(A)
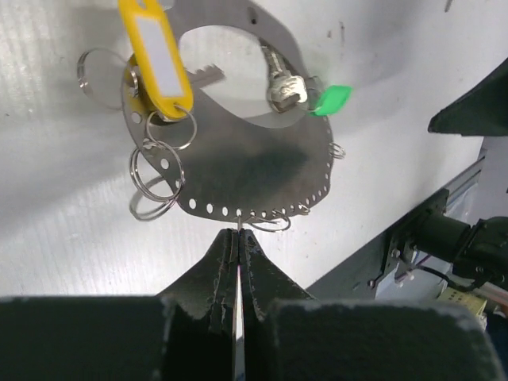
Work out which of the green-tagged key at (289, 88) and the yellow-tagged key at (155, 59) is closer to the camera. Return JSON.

{"value": "yellow-tagged key"}

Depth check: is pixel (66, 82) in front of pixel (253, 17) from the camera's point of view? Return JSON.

{"value": true}

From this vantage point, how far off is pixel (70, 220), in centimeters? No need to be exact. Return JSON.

{"value_cm": 16}

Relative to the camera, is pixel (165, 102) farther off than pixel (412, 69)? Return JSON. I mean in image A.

{"value": false}

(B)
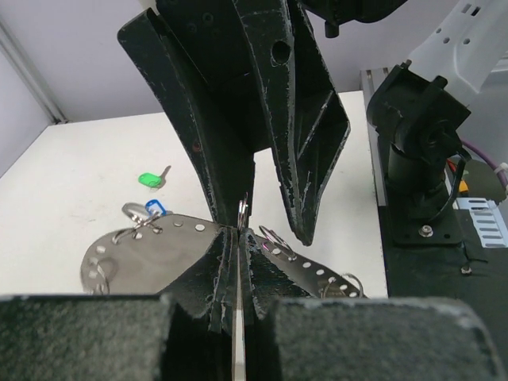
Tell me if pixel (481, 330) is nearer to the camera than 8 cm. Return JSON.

{"value": true}

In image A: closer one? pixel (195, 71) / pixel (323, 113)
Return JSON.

{"value": "pixel (195, 71)"}

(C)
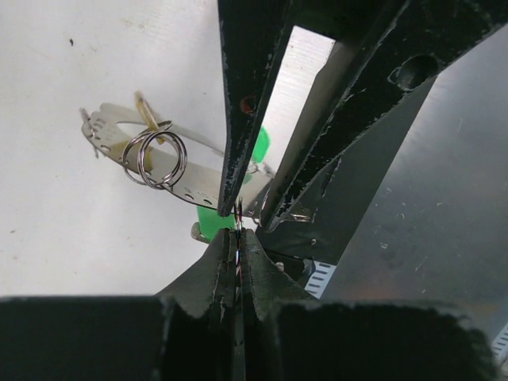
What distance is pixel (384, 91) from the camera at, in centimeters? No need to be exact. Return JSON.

{"value_cm": 8}

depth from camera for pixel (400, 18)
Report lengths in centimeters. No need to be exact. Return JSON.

{"value_cm": 7}

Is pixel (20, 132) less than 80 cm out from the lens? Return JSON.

{"value": true}

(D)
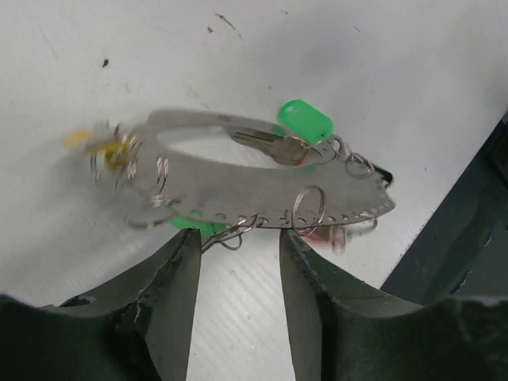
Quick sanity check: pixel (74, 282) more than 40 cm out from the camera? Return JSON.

{"value": false}

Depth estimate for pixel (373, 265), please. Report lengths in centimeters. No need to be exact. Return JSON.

{"value_cm": 27}

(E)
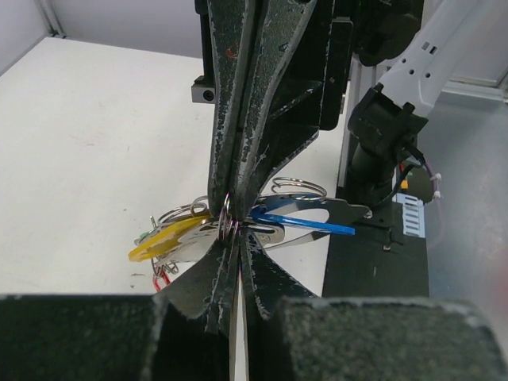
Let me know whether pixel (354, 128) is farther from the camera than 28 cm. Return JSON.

{"value": true}

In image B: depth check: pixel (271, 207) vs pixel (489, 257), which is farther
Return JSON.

{"value": "pixel (271, 207)"}

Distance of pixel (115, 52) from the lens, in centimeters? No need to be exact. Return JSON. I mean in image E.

{"value_cm": 74}

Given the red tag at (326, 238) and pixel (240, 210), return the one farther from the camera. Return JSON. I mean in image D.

{"value": "red tag at (326, 238)"}

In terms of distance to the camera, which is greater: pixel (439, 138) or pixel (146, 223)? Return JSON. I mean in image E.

{"value": "pixel (439, 138)"}

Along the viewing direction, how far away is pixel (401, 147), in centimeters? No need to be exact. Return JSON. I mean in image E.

{"value_cm": 45}

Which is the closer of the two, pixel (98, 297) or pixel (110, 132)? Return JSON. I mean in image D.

{"value": "pixel (98, 297)"}

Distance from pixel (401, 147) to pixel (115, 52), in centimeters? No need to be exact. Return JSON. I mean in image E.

{"value_cm": 62}

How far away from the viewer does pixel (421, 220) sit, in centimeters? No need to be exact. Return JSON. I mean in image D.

{"value_cm": 30}

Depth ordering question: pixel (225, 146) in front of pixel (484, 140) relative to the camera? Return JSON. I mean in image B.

{"value": true}

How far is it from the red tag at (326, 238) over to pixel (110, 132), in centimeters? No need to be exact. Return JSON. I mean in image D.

{"value_cm": 17}

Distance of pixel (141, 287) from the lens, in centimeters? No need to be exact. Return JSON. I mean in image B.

{"value_cm": 15}

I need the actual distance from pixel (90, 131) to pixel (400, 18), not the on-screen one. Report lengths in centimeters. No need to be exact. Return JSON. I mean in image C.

{"value_cm": 35}

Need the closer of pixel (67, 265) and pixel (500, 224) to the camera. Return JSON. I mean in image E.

{"value": "pixel (67, 265)"}

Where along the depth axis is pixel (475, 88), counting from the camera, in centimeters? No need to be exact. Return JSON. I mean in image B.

{"value_cm": 34}

